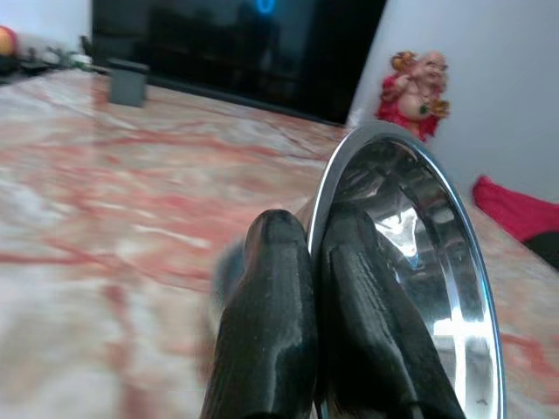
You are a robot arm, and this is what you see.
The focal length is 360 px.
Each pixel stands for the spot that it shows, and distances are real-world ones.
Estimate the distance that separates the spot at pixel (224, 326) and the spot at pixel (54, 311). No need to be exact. 23 centimetres
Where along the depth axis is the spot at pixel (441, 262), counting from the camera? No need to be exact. 19 centimetres
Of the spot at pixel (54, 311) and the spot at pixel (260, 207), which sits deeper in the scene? the spot at pixel (260, 207)
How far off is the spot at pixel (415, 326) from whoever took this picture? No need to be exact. 6 centimetres
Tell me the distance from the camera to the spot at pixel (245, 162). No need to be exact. 57 centimetres
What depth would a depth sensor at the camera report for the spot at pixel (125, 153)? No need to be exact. 49 centimetres
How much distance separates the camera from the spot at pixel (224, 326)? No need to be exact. 6 centimetres
